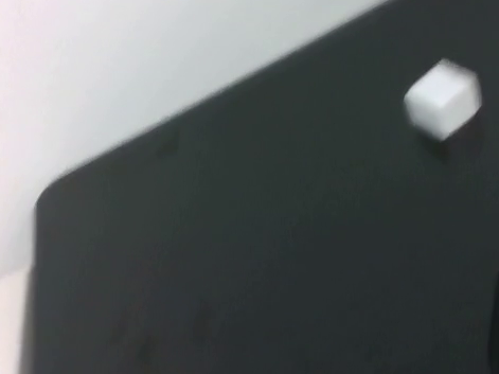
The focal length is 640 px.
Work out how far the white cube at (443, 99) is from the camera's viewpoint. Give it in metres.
The camera is 0.444 m from the white cube at (443, 99).
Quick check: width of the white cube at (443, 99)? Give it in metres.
I'd estimate 0.045 m.
